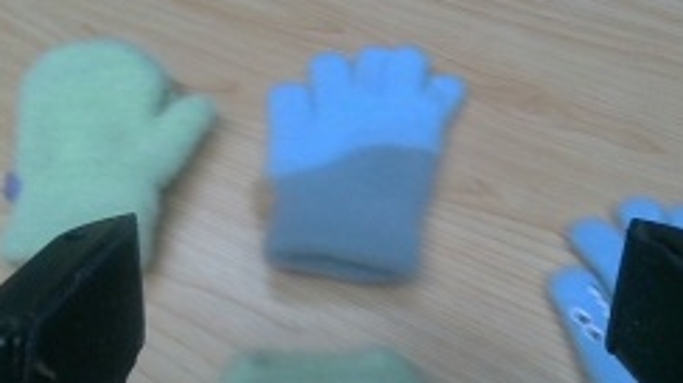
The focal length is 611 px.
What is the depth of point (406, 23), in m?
0.322
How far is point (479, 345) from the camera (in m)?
0.219
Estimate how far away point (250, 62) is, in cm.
30.6
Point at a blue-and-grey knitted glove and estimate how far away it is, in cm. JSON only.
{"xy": [359, 164], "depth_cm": 24.9}
